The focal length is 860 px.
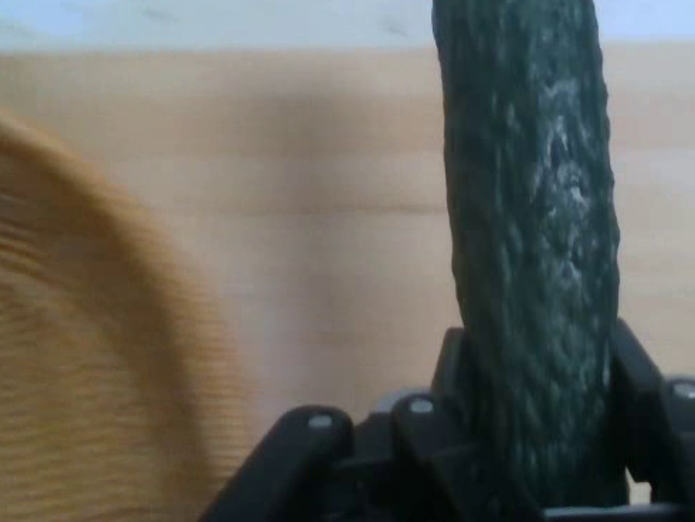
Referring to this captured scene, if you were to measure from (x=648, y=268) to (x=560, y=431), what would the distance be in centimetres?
16.9

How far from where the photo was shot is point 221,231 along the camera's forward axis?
308mm

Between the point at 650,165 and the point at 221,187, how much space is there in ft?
0.510

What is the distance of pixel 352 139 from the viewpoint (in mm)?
315

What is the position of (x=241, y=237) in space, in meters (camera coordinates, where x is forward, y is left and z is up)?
(0.307, 0.038, 0.008)

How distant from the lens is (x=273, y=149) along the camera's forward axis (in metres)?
0.315

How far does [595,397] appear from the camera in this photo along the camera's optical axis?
14.7 cm

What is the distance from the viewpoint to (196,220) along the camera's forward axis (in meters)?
0.310

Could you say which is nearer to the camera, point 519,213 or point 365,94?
point 519,213

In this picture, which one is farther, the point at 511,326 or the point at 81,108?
the point at 81,108

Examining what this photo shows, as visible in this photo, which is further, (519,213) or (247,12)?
(247,12)

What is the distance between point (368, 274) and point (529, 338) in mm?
158

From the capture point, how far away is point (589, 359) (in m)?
0.147

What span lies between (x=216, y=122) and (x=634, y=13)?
176 mm

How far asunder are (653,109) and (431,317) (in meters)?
0.113

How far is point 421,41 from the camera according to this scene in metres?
0.342

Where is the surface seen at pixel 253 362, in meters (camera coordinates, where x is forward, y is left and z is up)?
(0.296, 0.032, -0.035)

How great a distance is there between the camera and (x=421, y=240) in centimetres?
30.4

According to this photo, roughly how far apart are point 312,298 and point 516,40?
6.61 inches

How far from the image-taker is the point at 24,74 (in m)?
0.329

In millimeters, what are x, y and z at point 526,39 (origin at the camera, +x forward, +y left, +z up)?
(146, -31, 38)
